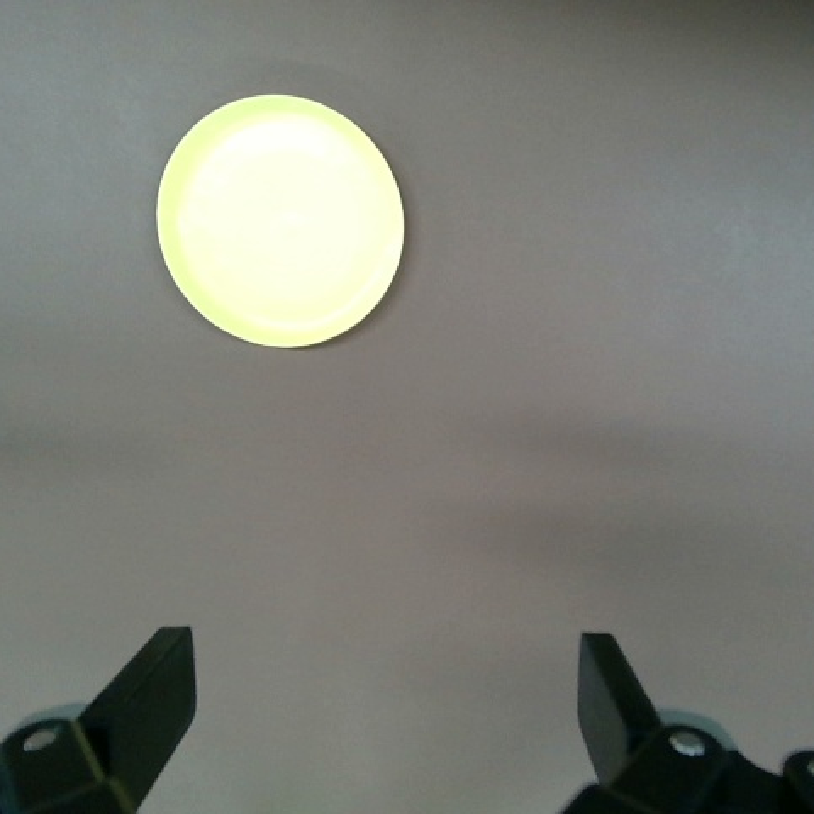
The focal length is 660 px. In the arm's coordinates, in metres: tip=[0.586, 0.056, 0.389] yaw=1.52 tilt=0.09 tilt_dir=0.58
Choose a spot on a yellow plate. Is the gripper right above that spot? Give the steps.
Yellow plate: at (280, 202)
Going straight down, the gripper lands at: (392, 392)
Error right in the picture: about -0.083 m
Error up in the picture: about 0.151 m
Picture right, in the arm's axes = (cos(yaw), sin(yaw)) = (cos(1.52), sin(1.52)) = (0.051, 0.999)
Picture up, in the arm's axes = (-sin(yaw), cos(yaw)) = (-0.999, 0.051)
Move = error right * picture right + error up * picture up = -0.083 * (0.051, 0.999) + 0.151 * (-0.999, 0.051) = (-0.155, -0.075) m
New position = tip + move = (0.586, 0.056) + (-0.155, -0.075) = (0.431, -0.019) m
Distance to move = sqrt((-0.155)^2 + (-0.075)^2) = 0.172 m
Lined up (within 0.02 m)? 0.172 >= 0.02, so no
